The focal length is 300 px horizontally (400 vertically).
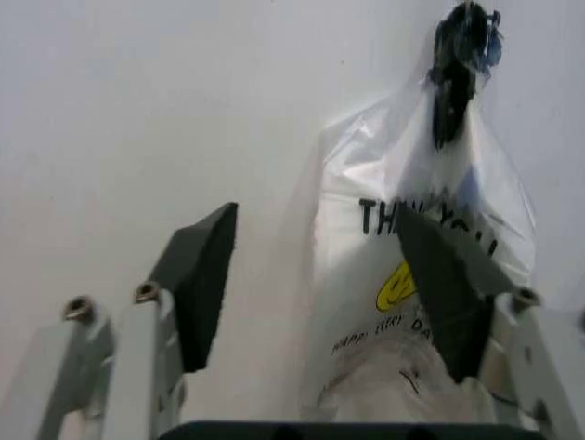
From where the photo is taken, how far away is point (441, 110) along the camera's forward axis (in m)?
0.346

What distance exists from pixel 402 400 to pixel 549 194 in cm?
33.1

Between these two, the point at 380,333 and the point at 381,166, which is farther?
the point at 380,333

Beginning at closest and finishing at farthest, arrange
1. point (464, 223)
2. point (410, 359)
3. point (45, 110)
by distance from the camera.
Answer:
1. point (45, 110)
2. point (464, 223)
3. point (410, 359)

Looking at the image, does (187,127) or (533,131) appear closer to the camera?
(187,127)

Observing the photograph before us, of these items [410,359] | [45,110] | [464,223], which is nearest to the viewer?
[45,110]

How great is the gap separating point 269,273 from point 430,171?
0.752 ft

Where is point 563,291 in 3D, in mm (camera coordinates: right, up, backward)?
(488, -96, -540)

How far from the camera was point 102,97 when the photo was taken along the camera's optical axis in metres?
0.311

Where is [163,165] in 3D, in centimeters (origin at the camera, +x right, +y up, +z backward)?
(-14.7, 4.7, -34.4)

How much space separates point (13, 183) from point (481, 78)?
55.1cm

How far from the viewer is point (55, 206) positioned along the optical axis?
0.338 m

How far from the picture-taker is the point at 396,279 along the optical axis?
40.2 cm

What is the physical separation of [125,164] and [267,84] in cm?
17.3

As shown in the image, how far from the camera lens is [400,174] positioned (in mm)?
340

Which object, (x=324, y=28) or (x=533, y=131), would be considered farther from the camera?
(x=533, y=131)

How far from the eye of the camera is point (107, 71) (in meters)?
0.304

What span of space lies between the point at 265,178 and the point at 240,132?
0.168 feet

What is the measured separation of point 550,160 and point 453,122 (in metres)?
0.201

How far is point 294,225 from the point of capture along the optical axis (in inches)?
15.72

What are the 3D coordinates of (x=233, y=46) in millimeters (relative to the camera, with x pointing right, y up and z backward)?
(-62, 136, -317)

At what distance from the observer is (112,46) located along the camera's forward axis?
29.8 cm

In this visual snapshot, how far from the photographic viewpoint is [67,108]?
30.8cm
